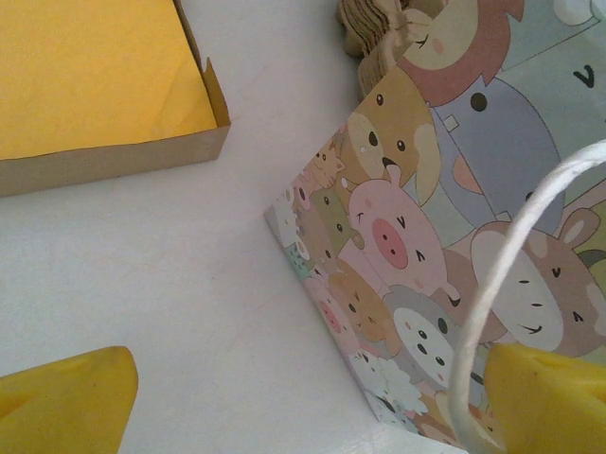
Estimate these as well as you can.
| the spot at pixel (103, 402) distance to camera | 81 mm |
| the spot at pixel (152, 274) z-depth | 281 mm |
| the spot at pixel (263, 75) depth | 365 mm |
